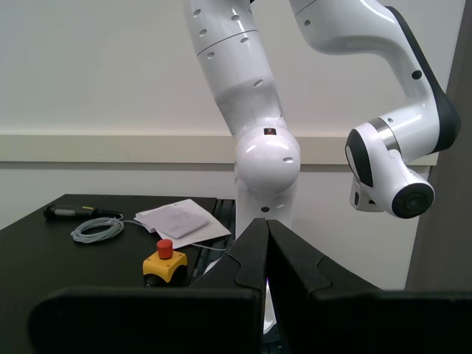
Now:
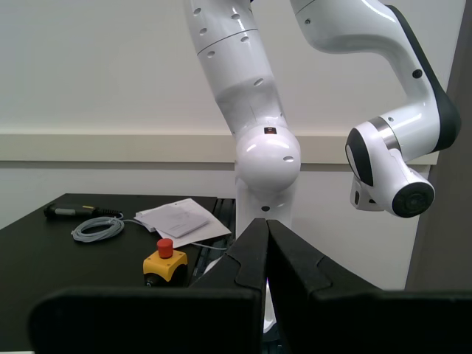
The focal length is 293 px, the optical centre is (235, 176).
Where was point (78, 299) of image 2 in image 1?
on the gripper
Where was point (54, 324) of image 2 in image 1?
on the gripper
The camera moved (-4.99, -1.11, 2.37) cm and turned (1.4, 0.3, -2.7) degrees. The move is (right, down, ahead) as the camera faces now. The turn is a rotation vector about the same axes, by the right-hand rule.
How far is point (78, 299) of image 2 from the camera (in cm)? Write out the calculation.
Match in image 1: it moves with the camera, so can't triangulate
Depth ≈ 3.9 cm
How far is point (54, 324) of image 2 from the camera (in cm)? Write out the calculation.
Match in image 1: it moves with the camera, so can't triangulate
Depth ≈ 3.9 cm
